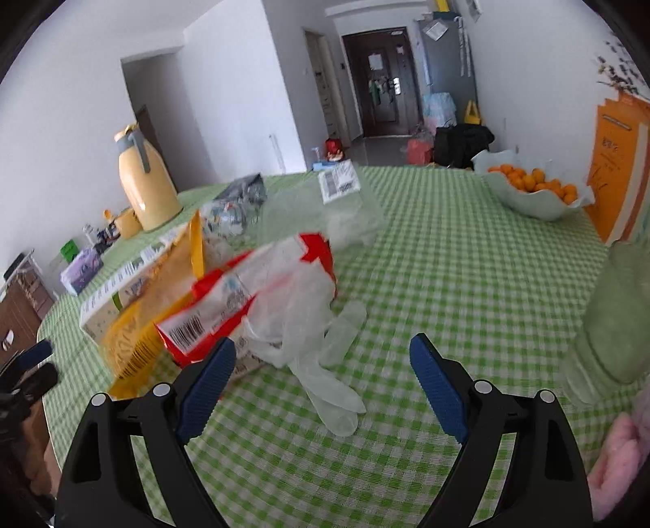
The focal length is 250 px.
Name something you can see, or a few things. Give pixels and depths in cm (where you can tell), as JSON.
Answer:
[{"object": "red-and-white wrapper", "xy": [243, 300], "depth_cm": 19.3}, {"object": "green checked table", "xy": [447, 264], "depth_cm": 25.9}, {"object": "purple tissue pack", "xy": [81, 267]}, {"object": "orange box", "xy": [621, 162]}, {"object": "green glass vessel", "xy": [609, 325]}, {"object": "label", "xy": [340, 181], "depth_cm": 27.1}]

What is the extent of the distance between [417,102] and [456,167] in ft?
11.570

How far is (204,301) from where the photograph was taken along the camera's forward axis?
174 mm

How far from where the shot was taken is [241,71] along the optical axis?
2.263 m

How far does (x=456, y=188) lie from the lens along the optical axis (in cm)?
40.2

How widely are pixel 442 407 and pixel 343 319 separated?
16.1cm

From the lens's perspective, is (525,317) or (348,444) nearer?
(348,444)

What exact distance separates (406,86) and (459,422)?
5.310 metres

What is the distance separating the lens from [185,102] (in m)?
2.761

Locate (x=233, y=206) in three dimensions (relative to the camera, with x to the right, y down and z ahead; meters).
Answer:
(-0.157, -0.110, 0.414)

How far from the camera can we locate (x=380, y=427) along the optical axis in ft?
0.484

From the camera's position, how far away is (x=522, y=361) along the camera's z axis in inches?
5.86

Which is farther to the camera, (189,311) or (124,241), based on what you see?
(124,241)

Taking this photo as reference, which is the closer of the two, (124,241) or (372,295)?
(372,295)

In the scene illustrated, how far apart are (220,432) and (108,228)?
263.9 centimetres

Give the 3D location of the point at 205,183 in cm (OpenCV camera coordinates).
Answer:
(-197.5, -143.0, 371.9)

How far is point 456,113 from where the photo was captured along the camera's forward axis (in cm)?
225.5

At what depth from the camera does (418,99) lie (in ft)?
12.357
